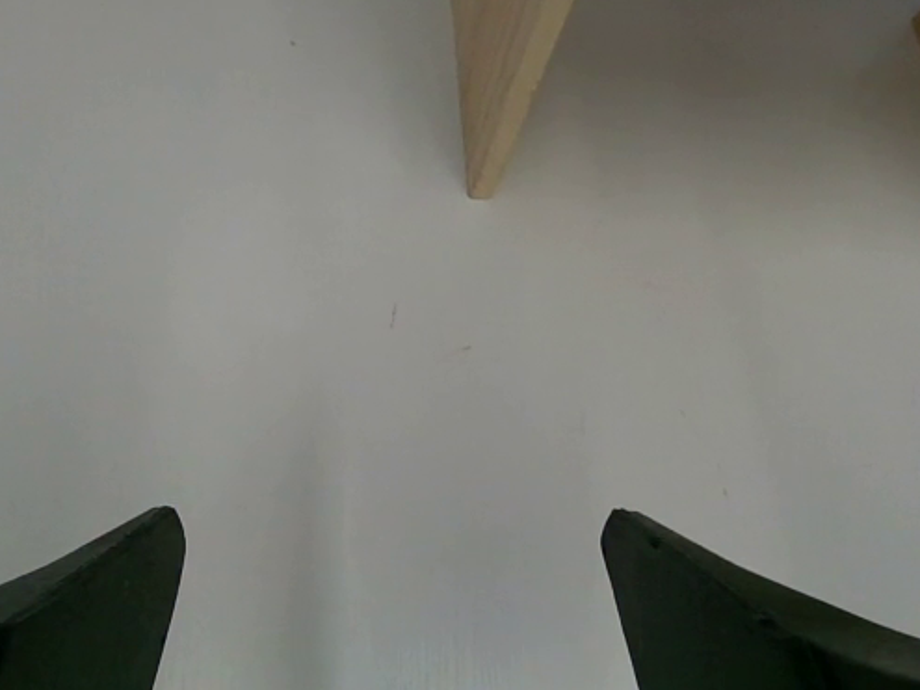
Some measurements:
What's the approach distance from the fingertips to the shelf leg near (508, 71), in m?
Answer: 0.309
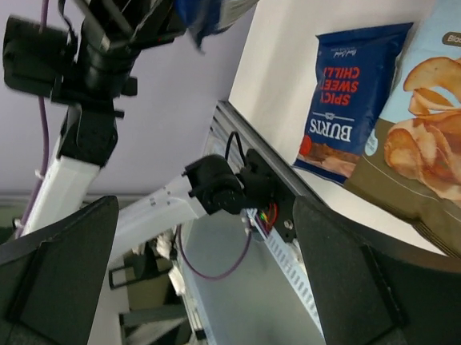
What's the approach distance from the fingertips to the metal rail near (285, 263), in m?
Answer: 0.121
